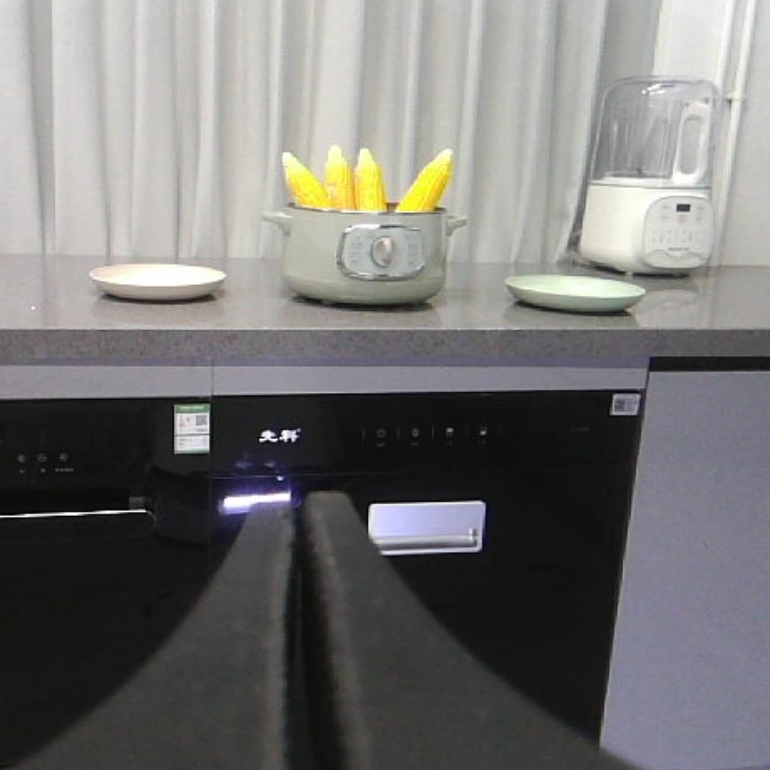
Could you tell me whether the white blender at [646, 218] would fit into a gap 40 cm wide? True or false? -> True
